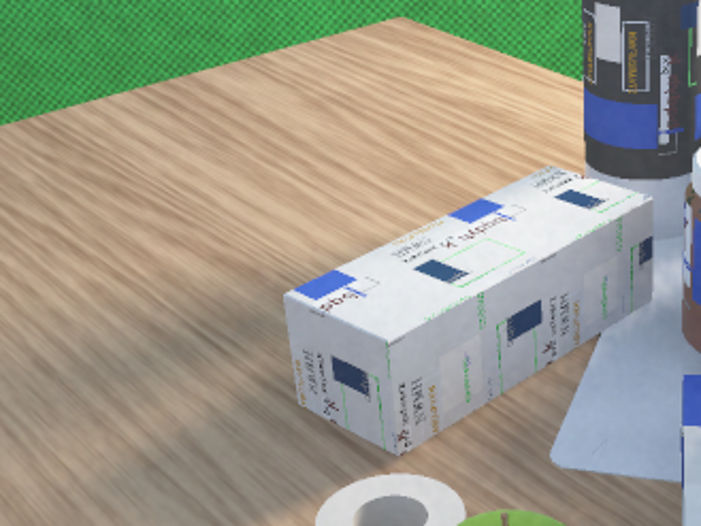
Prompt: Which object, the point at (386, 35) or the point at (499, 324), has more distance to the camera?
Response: The point at (386, 35)

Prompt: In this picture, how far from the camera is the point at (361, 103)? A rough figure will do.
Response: Approximately 43 inches

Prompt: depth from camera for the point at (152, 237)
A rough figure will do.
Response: Approximately 36 inches

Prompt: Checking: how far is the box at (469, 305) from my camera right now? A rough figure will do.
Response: Approximately 26 inches

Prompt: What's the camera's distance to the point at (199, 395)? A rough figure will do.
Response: Approximately 29 inches

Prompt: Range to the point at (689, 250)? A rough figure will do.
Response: Approximately 27 inches

